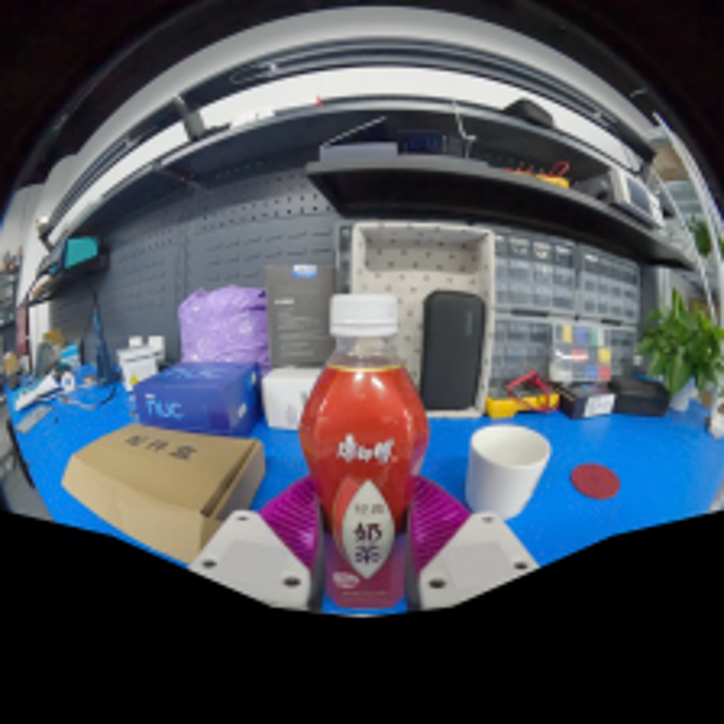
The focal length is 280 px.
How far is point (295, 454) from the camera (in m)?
0.40
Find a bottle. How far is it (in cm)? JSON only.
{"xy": [363, 425], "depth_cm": 9.5}
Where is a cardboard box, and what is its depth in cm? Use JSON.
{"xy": [169, 492], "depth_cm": 19.7}
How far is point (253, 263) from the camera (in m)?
0.74
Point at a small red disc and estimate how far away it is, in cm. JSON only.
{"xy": [586, 479], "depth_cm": 26.4}
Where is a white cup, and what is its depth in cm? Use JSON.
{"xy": [505, 467], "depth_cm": 21.2}
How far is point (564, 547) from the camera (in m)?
0.17
